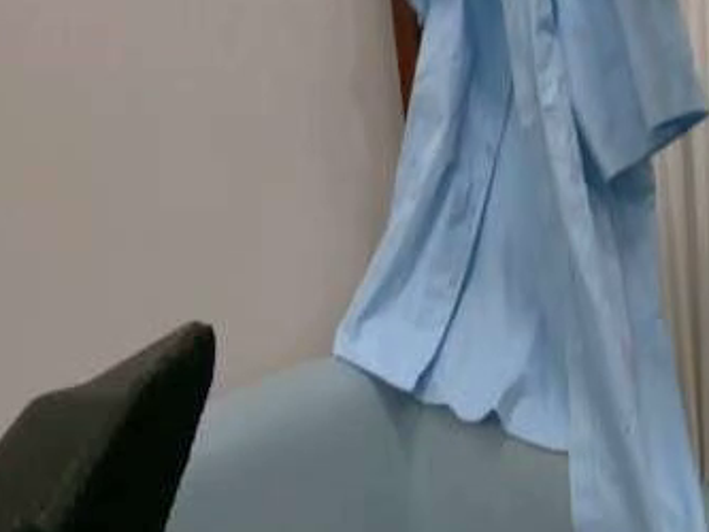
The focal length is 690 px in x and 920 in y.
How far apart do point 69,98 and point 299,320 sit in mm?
356

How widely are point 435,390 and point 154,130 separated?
40.6 centimetres

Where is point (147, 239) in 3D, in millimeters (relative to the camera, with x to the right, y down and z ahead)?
(-236, -21, 832)

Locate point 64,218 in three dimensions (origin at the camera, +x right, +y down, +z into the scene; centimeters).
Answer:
(-30.3, -3.5, 76.9)

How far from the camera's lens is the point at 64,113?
78.1 cm

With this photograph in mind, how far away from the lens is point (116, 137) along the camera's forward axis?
2.683 ft

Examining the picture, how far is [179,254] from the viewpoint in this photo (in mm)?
861

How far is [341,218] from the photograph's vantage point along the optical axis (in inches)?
41.66

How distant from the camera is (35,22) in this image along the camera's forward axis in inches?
30.30

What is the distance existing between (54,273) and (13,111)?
0.414 feet

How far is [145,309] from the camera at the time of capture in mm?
822

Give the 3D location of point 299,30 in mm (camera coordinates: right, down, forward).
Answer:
(-75, -250, 1028)

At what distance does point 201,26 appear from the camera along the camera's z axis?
2.991 feet

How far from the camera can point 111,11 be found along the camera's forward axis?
828 millimetres

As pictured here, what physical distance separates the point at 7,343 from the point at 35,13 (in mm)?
259

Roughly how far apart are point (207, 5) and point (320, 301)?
329 mm

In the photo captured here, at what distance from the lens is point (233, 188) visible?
36.36 inches
